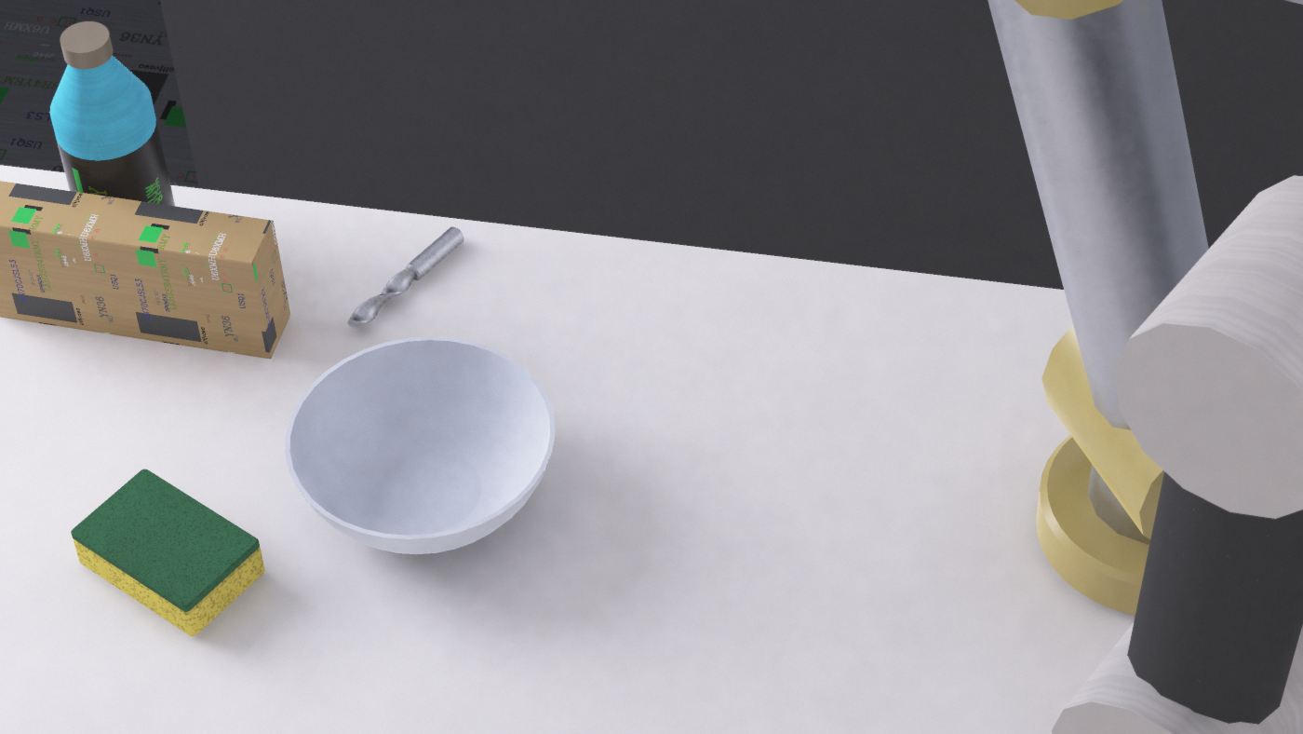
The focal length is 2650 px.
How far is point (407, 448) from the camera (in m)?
1.620
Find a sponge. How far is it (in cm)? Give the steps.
Pixel: (168, 551)
Opposite edges: (100, 506), (237, 596)
Apparent span = √((237 − 100)² + (596 − 506)²) = 164 px
Real span ≈ 10.0 cm
Depth = focal length × real span / apparent span = 2650 × 10.0 / 164 = 161.6 cm
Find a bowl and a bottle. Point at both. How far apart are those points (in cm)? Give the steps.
Bowl: at (421, 443), depth ≈ 162.2 cm
Bottle: at (106, 123), depth ≈ 163.8 cm
Difference across the image ≈ 27.8 cm
Depth difference = 163.8 − 162.2 = 1.6 cm
Total distance = √(difference across the image² + depth difference²) = √(27.8² + 1.6²) = 27.8 cm
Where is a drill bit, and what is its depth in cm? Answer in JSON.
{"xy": [409, 275], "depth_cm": 171.6}
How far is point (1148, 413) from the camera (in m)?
1.119
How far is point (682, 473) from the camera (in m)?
1.606
